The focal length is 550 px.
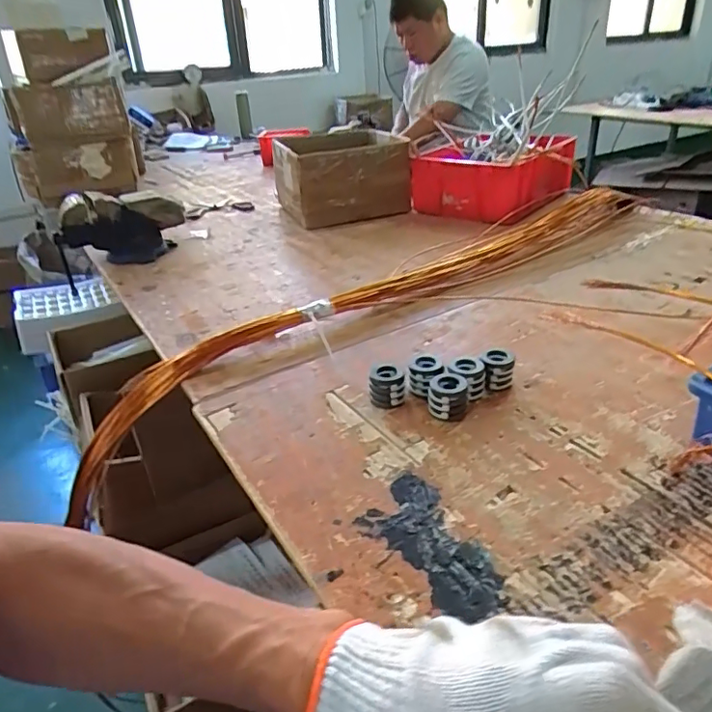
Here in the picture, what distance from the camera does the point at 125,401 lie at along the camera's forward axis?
0.844 meters

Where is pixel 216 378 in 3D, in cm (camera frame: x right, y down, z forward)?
(-20.8, 3.4, 81.9)

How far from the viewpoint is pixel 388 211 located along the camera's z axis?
1541 millimetres

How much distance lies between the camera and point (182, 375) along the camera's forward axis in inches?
32.90

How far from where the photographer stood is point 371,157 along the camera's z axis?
1.489 m

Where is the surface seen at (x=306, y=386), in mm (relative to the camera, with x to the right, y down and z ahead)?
(-71, 44, 788)

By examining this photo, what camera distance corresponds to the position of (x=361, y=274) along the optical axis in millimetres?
1163

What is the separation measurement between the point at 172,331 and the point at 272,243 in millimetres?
500

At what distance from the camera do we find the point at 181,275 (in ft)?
4.076

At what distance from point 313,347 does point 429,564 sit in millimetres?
460

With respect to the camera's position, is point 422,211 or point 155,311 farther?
point 422,211

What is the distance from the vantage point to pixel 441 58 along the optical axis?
2380 mm

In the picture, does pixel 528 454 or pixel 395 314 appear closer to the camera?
pixel 528 454

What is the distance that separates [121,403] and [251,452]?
11.87 inches

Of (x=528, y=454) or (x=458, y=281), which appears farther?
(x=458, y=281)

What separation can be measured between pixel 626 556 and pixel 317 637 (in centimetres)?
34.9

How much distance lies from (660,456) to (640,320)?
338 millimetres

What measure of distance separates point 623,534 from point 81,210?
4.226 feet

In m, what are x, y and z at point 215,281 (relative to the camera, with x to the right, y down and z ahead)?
(-0.307, -0.163, 1.201)

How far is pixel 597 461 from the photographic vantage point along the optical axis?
2.021 feet

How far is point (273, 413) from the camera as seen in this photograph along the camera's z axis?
73.1 centimetres

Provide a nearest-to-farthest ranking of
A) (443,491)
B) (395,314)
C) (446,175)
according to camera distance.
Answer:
(443,491) → (395,314) → (446,175)

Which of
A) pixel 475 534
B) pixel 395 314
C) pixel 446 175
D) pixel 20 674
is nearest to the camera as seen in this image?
pixel 20 674
